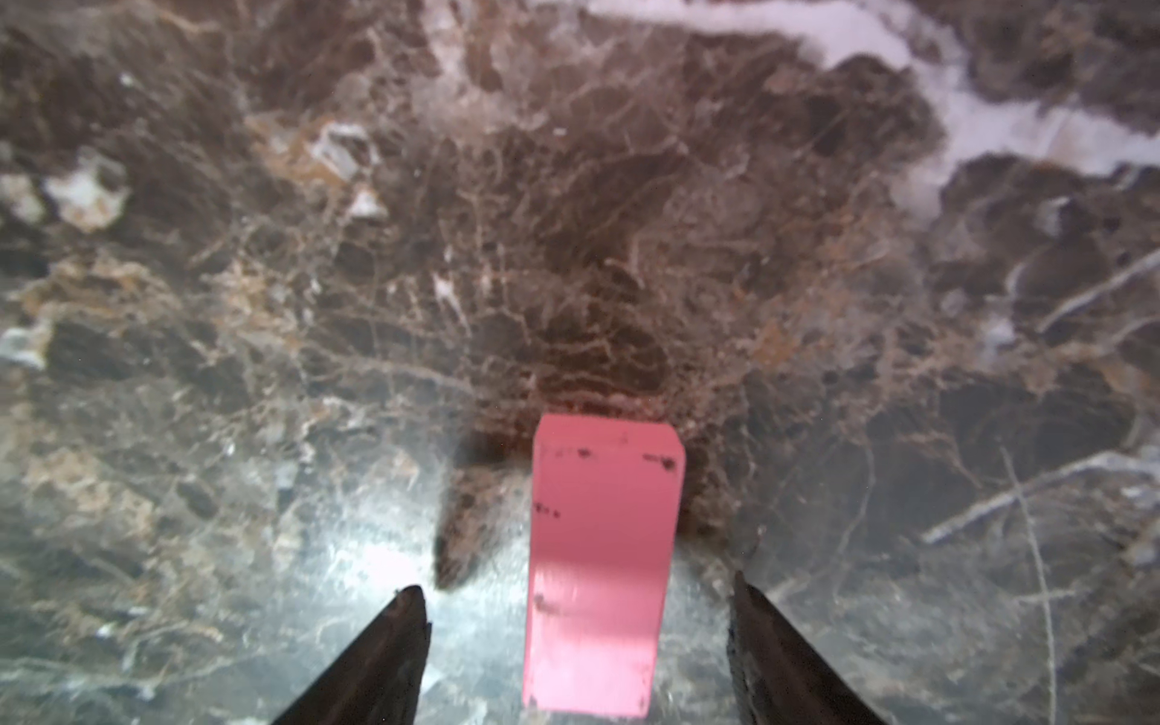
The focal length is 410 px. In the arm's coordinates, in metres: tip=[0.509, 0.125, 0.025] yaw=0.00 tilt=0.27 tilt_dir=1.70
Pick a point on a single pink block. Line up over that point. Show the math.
Single pink block: at (602, 551)
Going straight down, the gripper lands at: (577, 604)
Gap right in the picture ≈ 0.005 m
Gap up in the picture ≈ 0.019 m
Picture right, in the arm's axes = (cos(yaw), sin(yaw)) = (cos(0.00), sin(0.00)) = (1.000, 0.000)
Picture up, in the arm's axes = (-sin(yaw), cos(yaw)) = (0.000, 1.000)
Move = gap right × picture right + gap up × picture up = 0.005 × (1.000, 0.000) + 0.019 × (0.000, 1.000) = (0.005, 0.019) m
New position = tip + move = (0.509, 0.125) + (0.005, 0.019) = (0.514, 0.144) m
Distance to move = √(0.005² + 0.019²) = 0.01965 m
Lined up before the move (within 0.02 m)? 0.01965 < 0.02, so yes
